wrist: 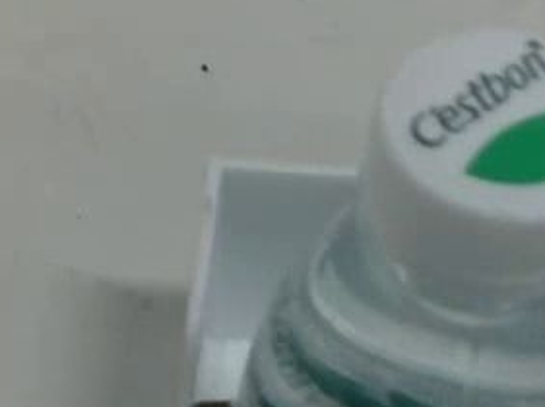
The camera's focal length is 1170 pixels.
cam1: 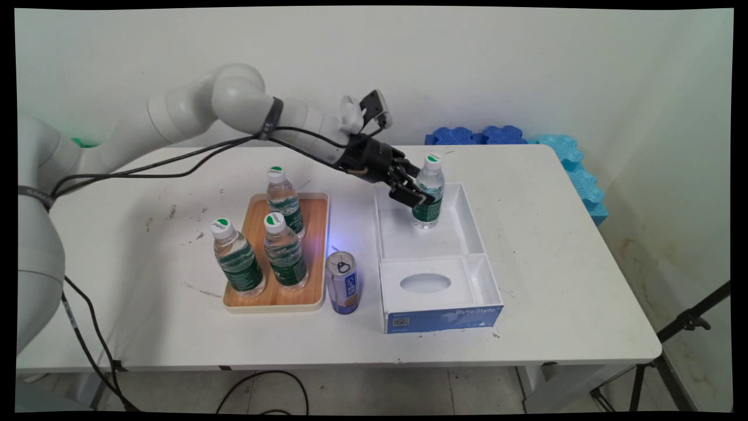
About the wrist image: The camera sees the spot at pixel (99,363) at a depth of 30.7 cm.
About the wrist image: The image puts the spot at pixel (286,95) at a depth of 37.6 cm.
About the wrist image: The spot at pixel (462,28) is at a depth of 40.1 cm.
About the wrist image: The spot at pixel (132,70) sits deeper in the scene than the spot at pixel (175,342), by 6.9 cm.
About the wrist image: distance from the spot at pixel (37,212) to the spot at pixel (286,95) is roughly 8.9 cm
